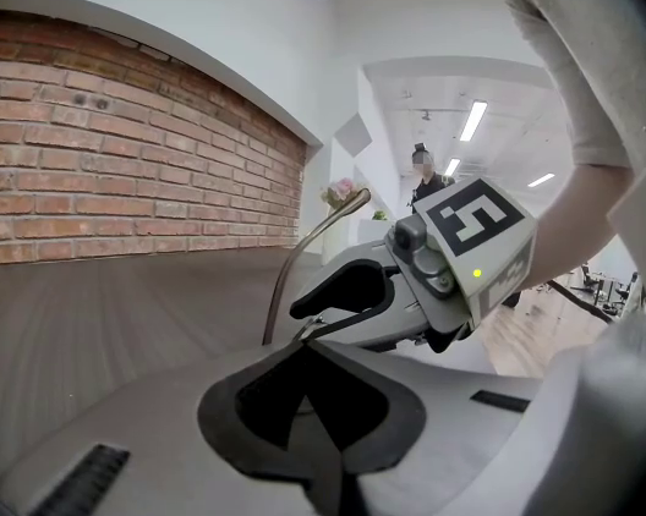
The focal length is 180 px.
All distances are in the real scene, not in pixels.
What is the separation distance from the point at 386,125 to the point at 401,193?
2.69 m

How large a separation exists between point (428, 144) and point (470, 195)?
5.22 meters

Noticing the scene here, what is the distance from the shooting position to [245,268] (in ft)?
1.60

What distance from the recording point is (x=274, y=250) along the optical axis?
2.946 feet

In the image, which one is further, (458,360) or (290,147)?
(290,147)

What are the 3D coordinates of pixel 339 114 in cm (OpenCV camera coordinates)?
(12.5, -93.6, 100.7)

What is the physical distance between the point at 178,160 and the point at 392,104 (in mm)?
3574

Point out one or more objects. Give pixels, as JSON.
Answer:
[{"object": "brick wall", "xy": [109, 165]}, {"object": "glasses", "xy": [335, 217]}]

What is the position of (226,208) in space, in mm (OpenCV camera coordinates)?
(-411, -212, 710)

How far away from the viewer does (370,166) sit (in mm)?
2038

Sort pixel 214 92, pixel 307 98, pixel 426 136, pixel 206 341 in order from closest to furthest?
pixel 206 341
pixel 214 92
pixel 307 98
pixel 426 136

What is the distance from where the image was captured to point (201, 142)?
53.4cm

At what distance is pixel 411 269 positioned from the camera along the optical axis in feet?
0.46

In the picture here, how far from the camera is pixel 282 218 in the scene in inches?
41.84

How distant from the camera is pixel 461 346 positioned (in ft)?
0.69

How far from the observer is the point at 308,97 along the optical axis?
84.7 centimetres

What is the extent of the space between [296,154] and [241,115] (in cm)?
46.5

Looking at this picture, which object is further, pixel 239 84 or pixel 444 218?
pixel 239 84
